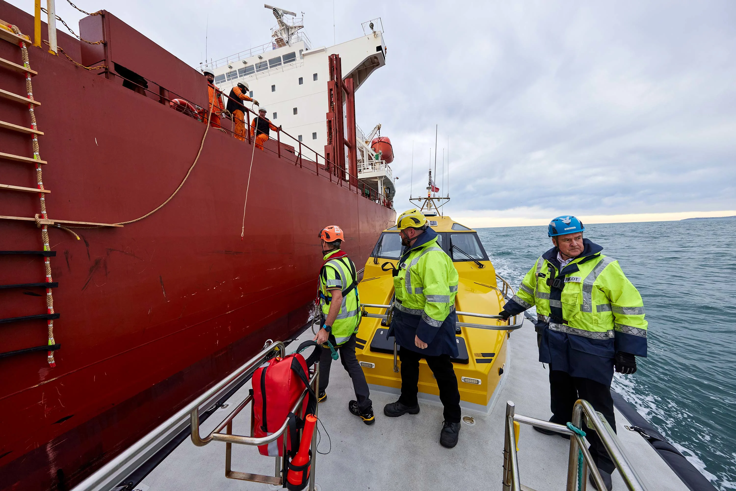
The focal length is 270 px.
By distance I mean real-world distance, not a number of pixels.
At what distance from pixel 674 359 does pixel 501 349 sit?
5.68 meters

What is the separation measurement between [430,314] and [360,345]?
118 centimetres

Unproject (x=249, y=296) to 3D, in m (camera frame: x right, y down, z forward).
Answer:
(-1.72, 0.74, 3.98)

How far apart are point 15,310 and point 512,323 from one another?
4.15 m

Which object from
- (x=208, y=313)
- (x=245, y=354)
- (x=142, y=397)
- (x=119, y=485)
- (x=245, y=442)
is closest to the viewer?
(x=245, y=442)

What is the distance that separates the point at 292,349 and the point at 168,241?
93.9 inches

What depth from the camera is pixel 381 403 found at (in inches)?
114

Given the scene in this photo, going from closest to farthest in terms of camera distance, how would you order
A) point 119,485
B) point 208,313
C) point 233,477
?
point 233,477
point 119,485
point 208,313

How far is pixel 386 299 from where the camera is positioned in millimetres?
3494

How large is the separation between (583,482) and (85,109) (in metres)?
4.26

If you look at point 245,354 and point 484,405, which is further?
point 245,354

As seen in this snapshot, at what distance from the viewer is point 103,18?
251 centimetres

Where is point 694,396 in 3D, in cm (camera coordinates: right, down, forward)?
(511, 236, 430)

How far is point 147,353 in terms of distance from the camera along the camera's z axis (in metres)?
2.70

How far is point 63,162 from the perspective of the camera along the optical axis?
84.4 inches

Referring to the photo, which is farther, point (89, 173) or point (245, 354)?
point (245, 354)

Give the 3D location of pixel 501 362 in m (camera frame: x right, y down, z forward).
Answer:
(1.37, 1.21, 2.84)

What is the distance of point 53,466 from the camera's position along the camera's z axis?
2088 mm

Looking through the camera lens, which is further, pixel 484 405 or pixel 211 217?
pixel 211 217

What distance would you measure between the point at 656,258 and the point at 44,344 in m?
27.2

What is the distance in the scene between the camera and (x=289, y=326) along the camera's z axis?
16.7 feet

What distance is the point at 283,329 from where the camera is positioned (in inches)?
193

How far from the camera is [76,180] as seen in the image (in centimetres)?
221
